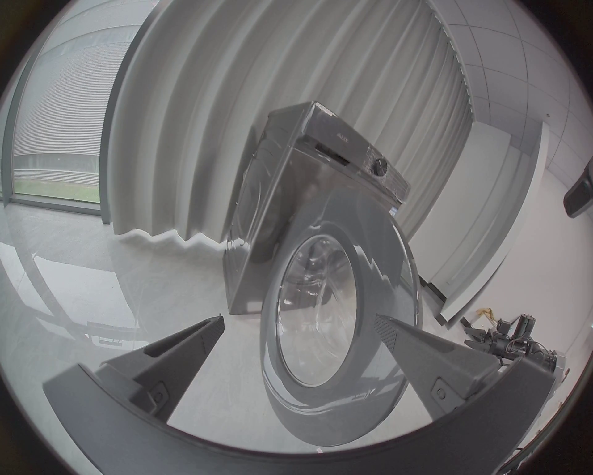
**What's the camera depth reading for the point at (429, 287) (millimetres)? Roughly is fine. Leave out the unit.**
2128

**Find the depth of the point at (216, 205). I need it in millimetres. Roughly is fine. Leave out the unit.**
858

**How far away from the viewer does the point at (405, 189) sit (millimetres)? Roughly is fine. Leave out the unit.**
596

**I'm trying to figure out how much farther back the point at (164, 205) is than the point at (326, 164). Any idea (millimetres)? Roughly is fine. Leave out the unit.**
328

